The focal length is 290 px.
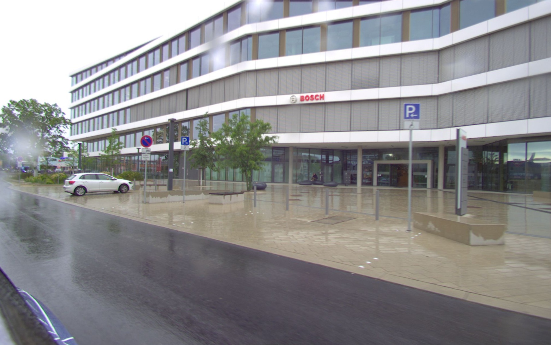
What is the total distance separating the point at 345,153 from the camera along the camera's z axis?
41.8 meters

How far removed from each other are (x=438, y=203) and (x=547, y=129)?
12515 mm

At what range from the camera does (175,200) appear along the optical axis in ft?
48.4

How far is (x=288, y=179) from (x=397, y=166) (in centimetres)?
1373

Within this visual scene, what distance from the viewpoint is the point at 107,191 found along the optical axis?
19.2 metres

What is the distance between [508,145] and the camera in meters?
28.9

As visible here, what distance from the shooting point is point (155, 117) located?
157 feet

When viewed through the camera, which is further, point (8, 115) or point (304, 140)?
point (8, 115)

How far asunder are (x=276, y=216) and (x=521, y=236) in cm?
639

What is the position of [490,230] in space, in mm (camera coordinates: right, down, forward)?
(4494, 1174, 5859)

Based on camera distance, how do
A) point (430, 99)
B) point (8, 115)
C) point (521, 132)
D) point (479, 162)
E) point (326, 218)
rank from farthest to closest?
point (8, 115) > point (479, 162) > point (521, 132) > point (326, 218) > point (430, 99)

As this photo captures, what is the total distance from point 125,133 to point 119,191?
41.3 meters

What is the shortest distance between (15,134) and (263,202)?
53385 mm

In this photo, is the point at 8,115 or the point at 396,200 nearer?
the point at 396,200

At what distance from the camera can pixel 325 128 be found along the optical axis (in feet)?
101

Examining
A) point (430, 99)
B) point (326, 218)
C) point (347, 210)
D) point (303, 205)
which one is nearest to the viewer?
point (430, 99)

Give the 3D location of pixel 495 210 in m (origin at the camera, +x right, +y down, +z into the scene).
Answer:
(8.87, 1.50, 11.31)

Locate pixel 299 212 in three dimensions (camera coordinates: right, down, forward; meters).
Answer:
(1.09, 1.50, 10.97)

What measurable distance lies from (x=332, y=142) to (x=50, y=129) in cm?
5362

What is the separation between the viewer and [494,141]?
2587 centimetres

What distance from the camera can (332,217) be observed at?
31.5 ft

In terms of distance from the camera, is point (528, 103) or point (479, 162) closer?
point (528, 103)

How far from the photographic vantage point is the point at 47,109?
52.3m
